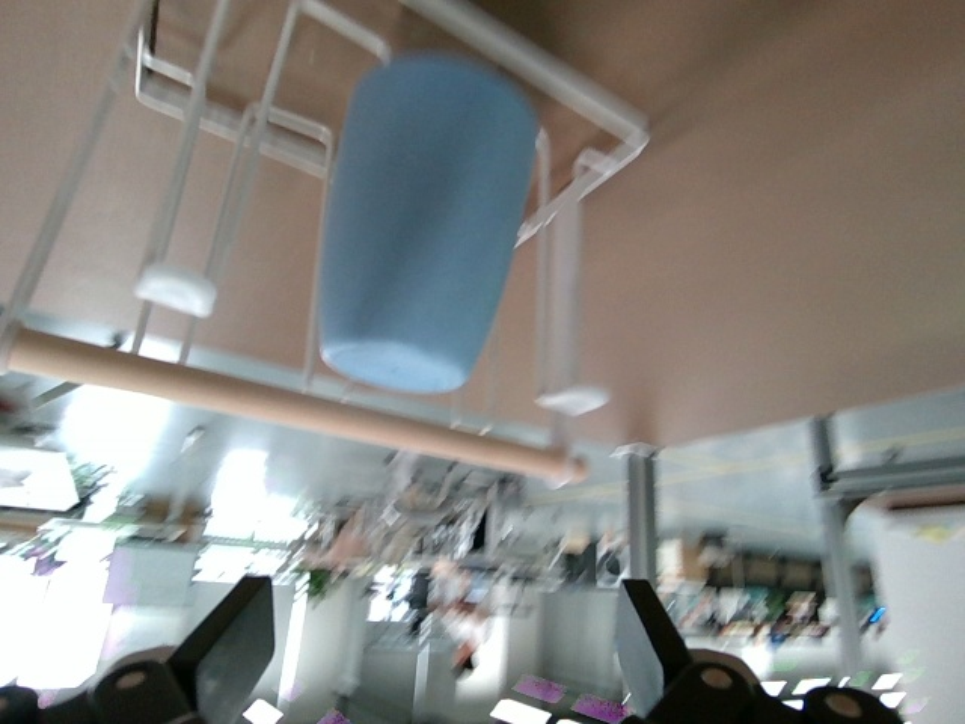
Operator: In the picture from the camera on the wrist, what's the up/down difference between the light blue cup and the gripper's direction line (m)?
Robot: up by 0.11
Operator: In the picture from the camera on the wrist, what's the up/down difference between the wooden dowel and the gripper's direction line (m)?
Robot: up by 0.05
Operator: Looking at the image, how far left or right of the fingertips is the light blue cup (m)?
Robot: left by 0.01
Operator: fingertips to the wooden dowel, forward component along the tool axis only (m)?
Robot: 0.06
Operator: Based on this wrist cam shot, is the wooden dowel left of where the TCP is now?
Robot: yes
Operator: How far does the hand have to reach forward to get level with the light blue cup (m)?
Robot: 0.04
